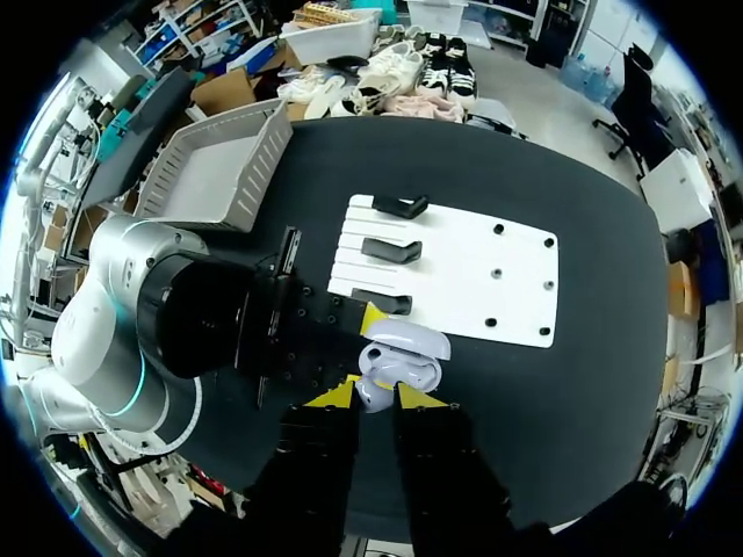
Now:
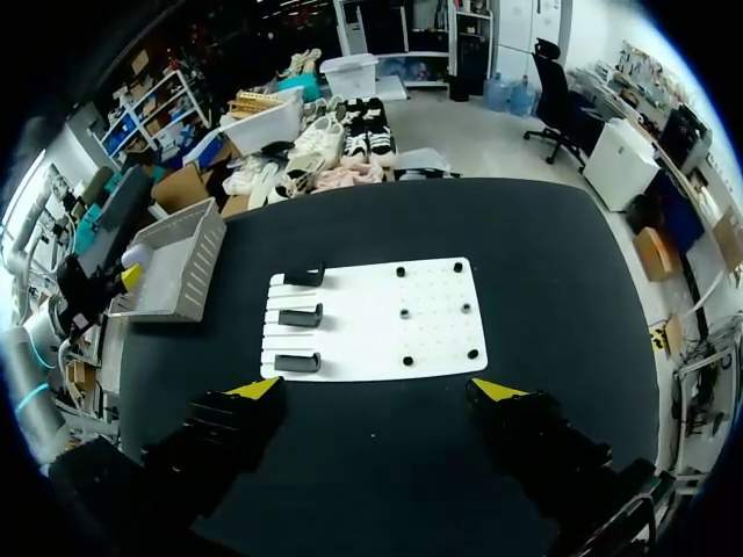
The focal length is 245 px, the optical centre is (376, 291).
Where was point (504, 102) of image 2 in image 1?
[580, 83]
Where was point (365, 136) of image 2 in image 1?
[447, 72]
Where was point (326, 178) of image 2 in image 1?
[402, 103]
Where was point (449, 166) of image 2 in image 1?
[515, 124]
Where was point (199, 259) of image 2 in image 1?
[259, 162]
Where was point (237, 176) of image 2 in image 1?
[296, 84]
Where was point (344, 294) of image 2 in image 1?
[438, 235]
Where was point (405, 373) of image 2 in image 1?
[485, 333]
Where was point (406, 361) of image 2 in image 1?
[490, 322]
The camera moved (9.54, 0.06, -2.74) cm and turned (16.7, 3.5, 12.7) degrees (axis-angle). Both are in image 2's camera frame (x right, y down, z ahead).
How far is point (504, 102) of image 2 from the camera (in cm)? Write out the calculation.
Same point in image 1: (580, 83)
Lens distortion: too large to triangulate
Depth ≈ 180.9 cm
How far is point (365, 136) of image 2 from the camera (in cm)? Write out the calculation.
Same point in image 1: (447, 72)
Lens distortion: too large to triangulate
Depth ≈ 79.0 cm
